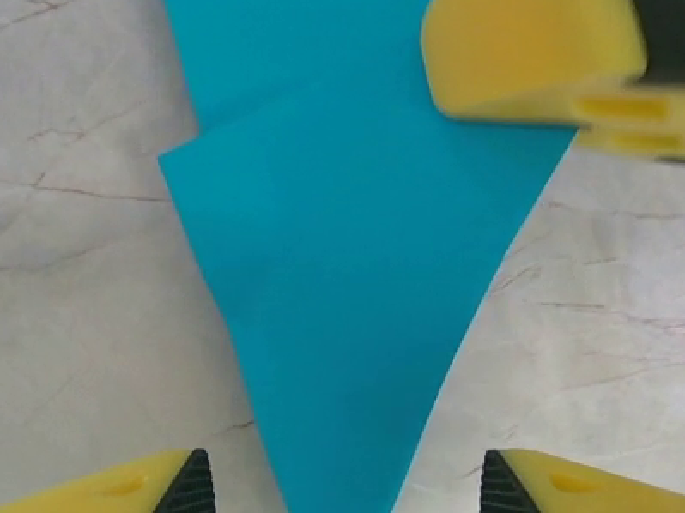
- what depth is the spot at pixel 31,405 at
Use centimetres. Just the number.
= 13.6
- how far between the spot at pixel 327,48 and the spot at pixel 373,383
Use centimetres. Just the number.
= 7.4
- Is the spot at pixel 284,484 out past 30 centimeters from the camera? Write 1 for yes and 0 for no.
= 0
